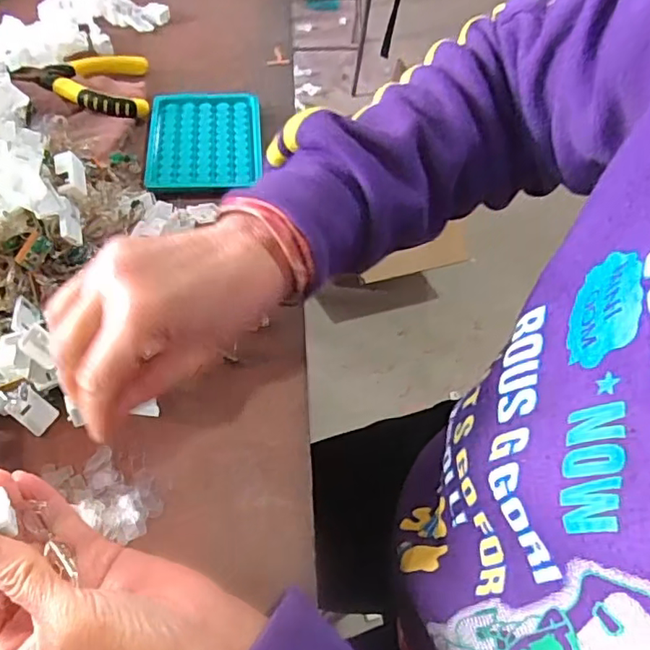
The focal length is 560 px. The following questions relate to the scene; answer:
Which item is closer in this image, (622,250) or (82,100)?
(622,250)

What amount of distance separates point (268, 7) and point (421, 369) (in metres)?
0.844

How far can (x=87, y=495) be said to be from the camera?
0.931 ft

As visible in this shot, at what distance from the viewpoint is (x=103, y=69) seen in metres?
0.546

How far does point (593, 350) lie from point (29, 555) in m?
0.238

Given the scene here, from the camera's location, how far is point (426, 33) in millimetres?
2468

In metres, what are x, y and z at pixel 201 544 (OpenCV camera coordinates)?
(-0.066, 0.117, 0.275)

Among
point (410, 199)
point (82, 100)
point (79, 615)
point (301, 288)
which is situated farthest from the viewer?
point (82, 100)

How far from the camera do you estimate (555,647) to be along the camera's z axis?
0.217 meters

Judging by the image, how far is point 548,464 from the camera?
0.236 m

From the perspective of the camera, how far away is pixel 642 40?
0.272 meters

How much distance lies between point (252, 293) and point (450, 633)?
186 millimetres

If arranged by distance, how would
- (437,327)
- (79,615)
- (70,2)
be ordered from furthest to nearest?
(437,327) → (70,2) → (79,615)

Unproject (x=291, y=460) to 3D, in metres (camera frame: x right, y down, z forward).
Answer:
(-0.022, 0.081, 0.319)

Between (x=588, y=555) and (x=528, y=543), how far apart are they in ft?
0.135

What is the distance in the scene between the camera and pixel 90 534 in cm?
24.0

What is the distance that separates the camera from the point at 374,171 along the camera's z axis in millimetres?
308

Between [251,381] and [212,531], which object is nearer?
[212,531]

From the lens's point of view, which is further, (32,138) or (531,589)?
(32,138)

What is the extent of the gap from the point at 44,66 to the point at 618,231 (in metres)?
0.494

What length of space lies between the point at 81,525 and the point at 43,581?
52 millimetres

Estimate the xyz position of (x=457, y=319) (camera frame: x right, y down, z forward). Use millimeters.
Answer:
(274, 7, 1355)

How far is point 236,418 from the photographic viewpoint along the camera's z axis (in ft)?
1.094
